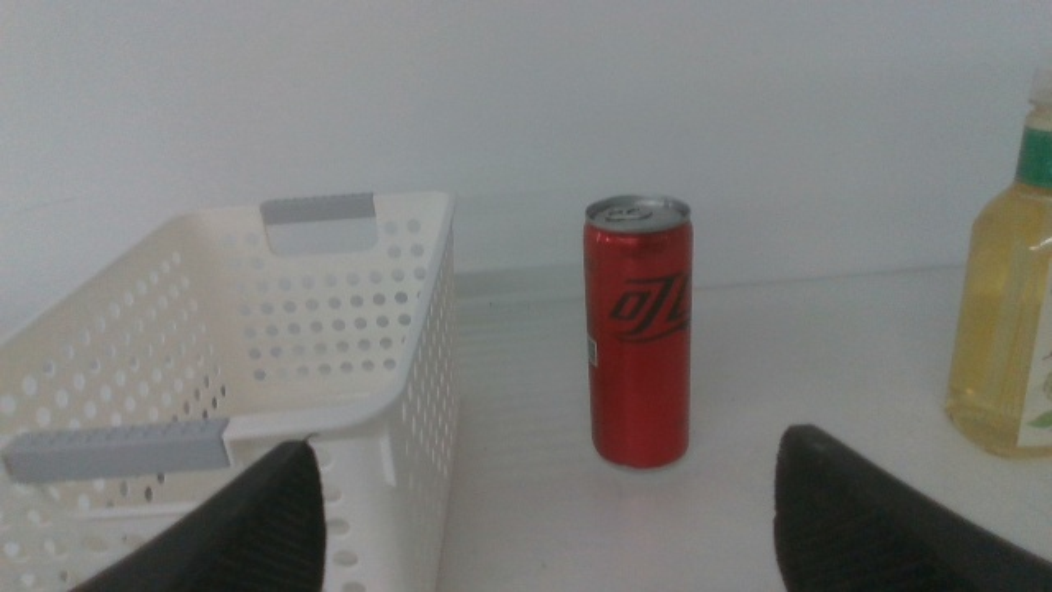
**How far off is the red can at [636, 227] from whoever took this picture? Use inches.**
14 in

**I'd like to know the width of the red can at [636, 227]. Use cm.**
5 cm

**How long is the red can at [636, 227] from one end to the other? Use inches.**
6 in

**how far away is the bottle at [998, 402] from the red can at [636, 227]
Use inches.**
9 in

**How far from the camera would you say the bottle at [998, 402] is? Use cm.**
40 cm

